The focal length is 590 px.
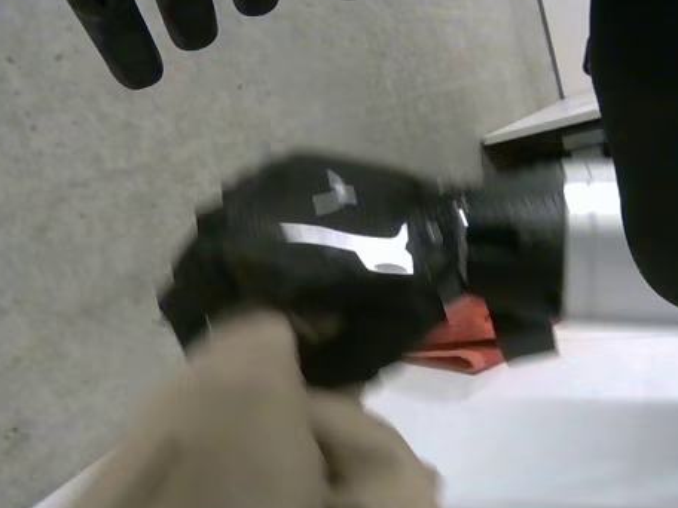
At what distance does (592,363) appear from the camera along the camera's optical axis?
525mm

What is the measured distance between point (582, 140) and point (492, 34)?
582 mm

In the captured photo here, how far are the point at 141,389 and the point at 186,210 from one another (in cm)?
24.0

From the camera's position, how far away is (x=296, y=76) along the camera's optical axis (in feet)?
3.39

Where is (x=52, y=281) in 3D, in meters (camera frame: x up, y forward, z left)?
(-0.029, 0.648, 0.310)

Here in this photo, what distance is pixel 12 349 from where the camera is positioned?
60.9 cm

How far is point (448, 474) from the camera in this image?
436 mm

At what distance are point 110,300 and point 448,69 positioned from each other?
3.937 ft

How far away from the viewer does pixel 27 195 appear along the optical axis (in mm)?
635

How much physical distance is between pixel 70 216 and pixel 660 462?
619mm

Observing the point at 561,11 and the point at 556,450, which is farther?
the point at 561,11

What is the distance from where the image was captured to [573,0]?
7.737ft

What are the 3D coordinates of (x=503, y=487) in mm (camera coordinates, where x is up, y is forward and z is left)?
(-160, 403, -113)

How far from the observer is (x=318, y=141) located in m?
1.06

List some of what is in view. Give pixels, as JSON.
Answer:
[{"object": "wad", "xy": [263, 468]}]

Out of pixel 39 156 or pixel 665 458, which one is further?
pixel 39 156

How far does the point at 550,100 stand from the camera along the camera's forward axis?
8.021 ft

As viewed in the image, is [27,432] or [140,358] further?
[140,358]
